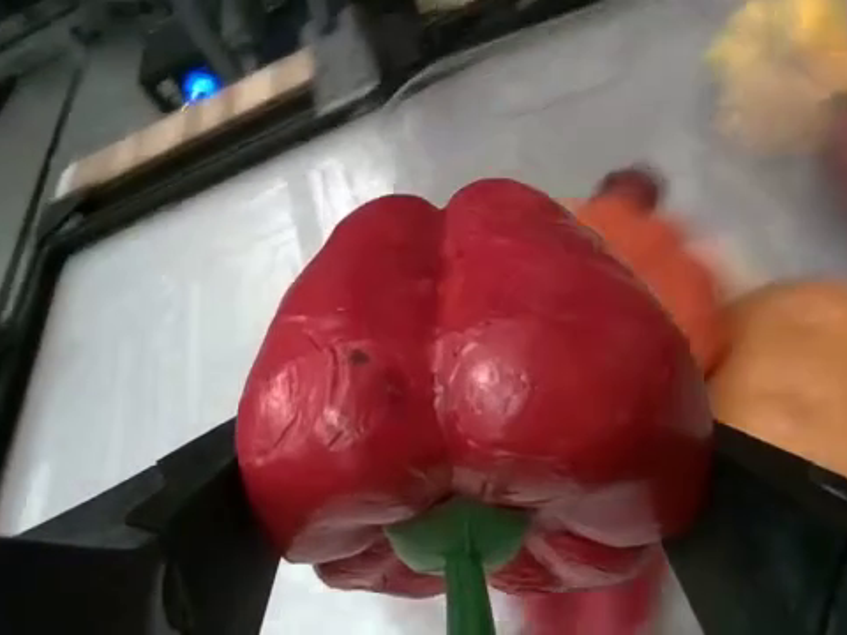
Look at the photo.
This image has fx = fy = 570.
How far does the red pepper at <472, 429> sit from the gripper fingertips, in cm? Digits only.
4.3

